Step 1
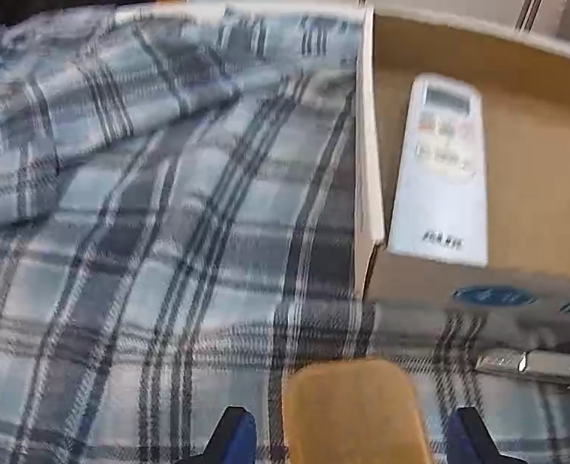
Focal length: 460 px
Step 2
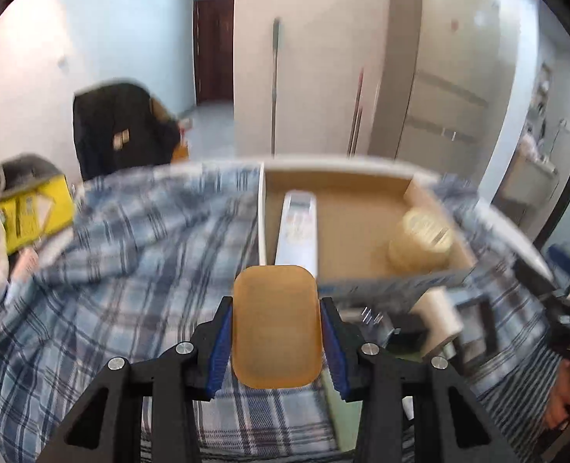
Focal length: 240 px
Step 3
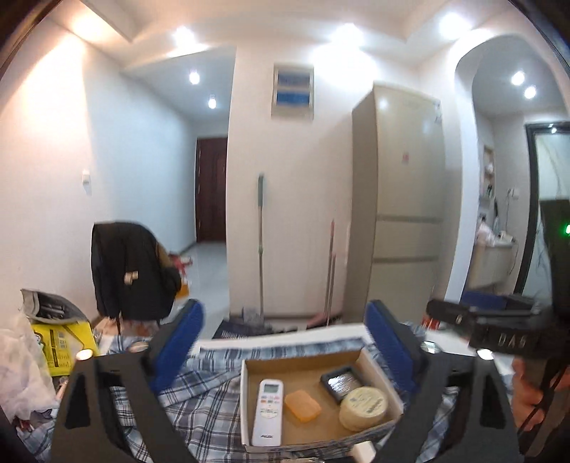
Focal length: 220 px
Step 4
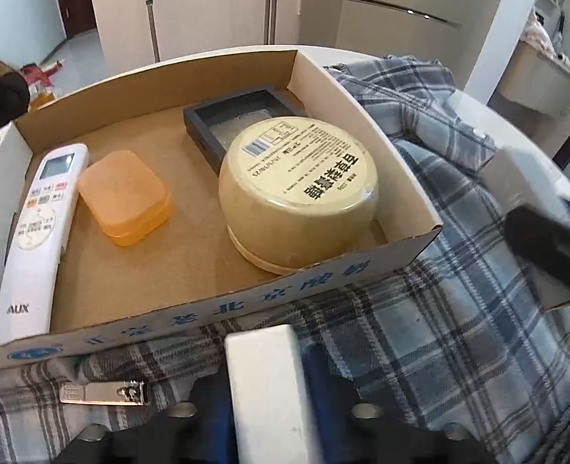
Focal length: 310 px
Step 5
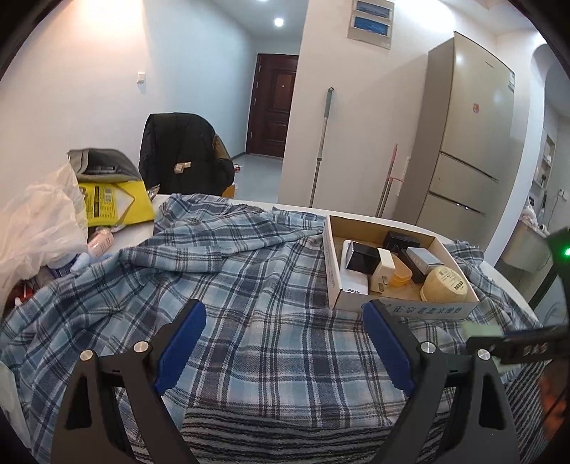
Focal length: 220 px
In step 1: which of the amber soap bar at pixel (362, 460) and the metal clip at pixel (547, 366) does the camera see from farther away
the metal clip
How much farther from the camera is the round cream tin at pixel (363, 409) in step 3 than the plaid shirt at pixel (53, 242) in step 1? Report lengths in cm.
4.6 centimeters
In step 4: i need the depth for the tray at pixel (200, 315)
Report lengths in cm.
~11.1 centimeters
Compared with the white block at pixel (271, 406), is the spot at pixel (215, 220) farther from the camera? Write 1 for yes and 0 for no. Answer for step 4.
1
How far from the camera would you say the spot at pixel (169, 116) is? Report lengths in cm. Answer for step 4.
~21.2 centimeters
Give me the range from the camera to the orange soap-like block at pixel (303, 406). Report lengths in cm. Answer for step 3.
~27.4 centimeters
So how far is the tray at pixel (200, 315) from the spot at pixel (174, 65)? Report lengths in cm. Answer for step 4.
~18.3 centimeters
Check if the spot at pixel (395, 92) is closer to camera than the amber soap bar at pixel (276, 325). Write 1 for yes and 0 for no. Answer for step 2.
0
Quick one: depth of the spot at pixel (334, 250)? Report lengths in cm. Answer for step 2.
~26.3 centimeters
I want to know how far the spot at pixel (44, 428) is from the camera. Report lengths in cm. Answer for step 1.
~13.5 centimeters
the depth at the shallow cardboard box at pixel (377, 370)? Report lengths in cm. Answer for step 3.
~31.9 centimeters
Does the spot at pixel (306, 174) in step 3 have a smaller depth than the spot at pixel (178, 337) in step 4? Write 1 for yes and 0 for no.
0
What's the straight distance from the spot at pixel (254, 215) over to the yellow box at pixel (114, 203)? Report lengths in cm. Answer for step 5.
~29.4 centimeters
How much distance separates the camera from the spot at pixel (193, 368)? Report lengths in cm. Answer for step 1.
~14.2 centimeters
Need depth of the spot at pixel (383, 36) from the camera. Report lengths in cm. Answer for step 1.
~26.1 centimeters
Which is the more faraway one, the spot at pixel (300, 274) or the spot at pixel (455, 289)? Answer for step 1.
the spot at pixel (300, 274)
